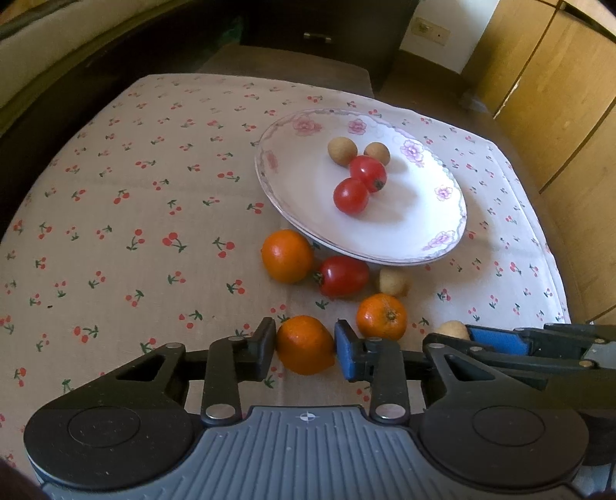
Query: depth of the brown fruit at (x=392, y=282)
Answer in millimeters. No need to be exact. Spell it out.
Result: One hundred eighty-seven millimetres
Query: Is it the surface at (x=210, y=204) or the surface at (x=322, y=369) that's closer to the camera?
Result: The surface at (x=322, y=369)
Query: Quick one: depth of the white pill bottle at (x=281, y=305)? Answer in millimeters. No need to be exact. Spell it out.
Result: Not in this picture
Query: Give me the depth of the dark cabinet. Answer in millimeters. No need to be exact. Spell it out.
Result: Seven hundred twenty-one millimetres
Query: Give an estimate of the distance between the surface at (x=210, y=40) and the red tomato at (x=342, y=276). Answer in millimeters. No need to be exact. Spell it out.
Result: Seven hundred fifty-eight millimetres
